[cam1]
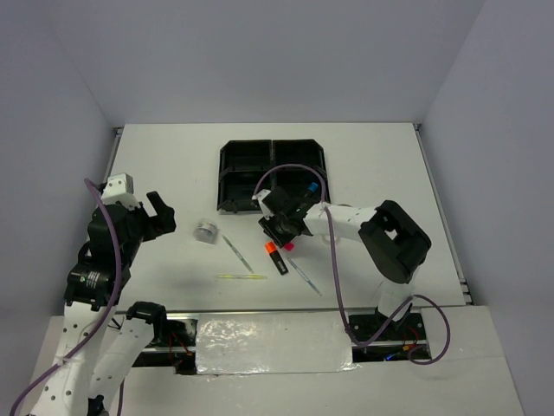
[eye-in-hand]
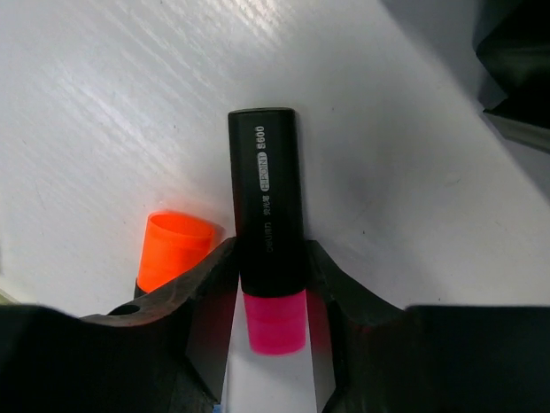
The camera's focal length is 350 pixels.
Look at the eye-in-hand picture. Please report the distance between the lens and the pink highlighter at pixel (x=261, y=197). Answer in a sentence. Looking through the camera, the pink highlighter at pixel (x=261, y=197) is about 12.6 centimetres away.
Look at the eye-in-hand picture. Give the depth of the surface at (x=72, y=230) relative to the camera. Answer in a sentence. The surface at (x=72, y=230) sits 15.3 centimetres from the camera.
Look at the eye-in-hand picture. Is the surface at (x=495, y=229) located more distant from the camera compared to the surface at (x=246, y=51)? Yep
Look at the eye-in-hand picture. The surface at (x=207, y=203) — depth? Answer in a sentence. The camera depth at the surface at (x=207, y=203) is 14.5 centimetres.
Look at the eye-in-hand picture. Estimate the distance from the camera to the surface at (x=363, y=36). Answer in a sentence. The surface at (x=363, y=36) appears at a camera distance of 11.8 centimetres.
